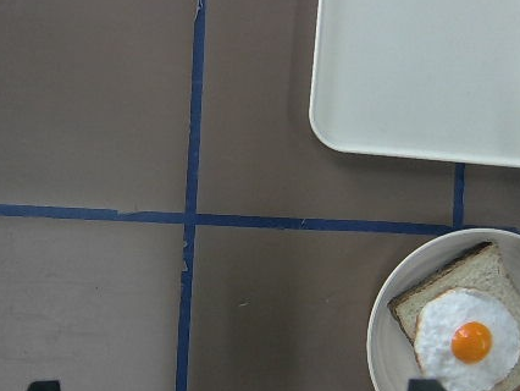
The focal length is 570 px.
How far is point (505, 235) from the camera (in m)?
0.479
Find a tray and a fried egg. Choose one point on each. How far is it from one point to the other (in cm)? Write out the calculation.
Tray: at (443, 39), depth ≈ 50.6 cm
Fried egg: at (468, 335), depth ≈ 47.3 cm
Gap across the image ≈ 25.6 cm
Depth gap = 50.6 - 47.3 = 3.3 cm
Distance = √(gap across the image² + depth gap²) = √(25.6² + 3.3²) = 25.8 cm
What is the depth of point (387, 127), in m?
0.503
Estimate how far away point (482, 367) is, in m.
0.478
